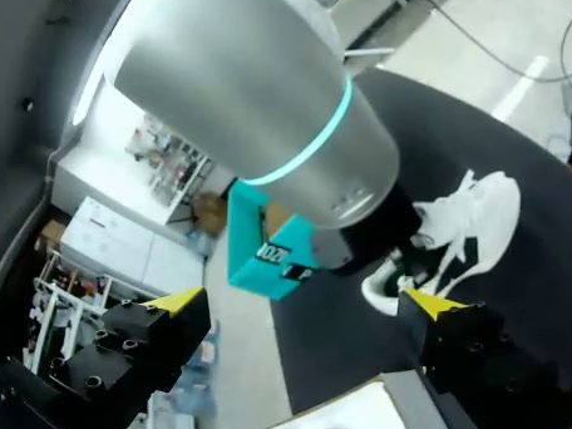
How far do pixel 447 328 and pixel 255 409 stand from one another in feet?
6.83

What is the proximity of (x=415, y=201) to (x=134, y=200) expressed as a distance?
3531 mm

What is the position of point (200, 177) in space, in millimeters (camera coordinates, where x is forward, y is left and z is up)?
(3528, 1199, 497)

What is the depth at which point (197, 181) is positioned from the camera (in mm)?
3547

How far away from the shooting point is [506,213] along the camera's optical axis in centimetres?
28.5

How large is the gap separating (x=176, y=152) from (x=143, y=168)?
0.67 meters

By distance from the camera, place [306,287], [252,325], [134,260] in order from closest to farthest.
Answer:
[306,287]
[252,325]
[134,260]

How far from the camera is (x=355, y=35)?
2624 mm

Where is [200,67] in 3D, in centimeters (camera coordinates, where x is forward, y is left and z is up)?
(9.6, 3.8, 6.1)

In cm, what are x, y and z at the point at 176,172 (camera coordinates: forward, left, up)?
(326.6, 145.8, 53.0)

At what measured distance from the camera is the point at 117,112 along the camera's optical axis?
2.79 meters

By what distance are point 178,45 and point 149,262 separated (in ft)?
10.60

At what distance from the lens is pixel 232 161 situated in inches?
5.51

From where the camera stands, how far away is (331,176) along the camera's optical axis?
146 millimetres

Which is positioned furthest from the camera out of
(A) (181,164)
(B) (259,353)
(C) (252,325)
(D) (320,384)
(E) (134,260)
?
(A) (181,164)

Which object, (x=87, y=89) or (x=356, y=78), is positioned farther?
(x=87, y=89)

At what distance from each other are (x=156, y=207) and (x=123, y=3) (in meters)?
2.64

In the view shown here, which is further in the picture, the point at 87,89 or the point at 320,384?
the point at 87,89

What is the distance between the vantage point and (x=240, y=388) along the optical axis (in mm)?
1798

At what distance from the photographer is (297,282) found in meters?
0.65

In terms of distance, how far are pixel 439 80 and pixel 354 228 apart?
6.392ft

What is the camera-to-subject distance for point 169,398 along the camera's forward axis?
1770 mm

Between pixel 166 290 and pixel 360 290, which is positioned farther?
pixel 166 290
